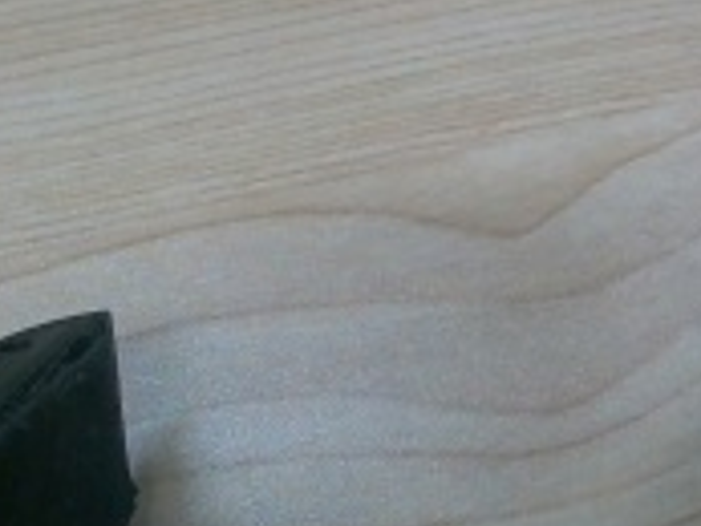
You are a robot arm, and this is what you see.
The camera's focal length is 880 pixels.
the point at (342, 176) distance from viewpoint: 13.5cm
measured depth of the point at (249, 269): 12.8cm
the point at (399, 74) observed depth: 14.4cm
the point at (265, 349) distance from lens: 12.2cm
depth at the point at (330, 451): 11.4cm
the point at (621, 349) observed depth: 11.9cm
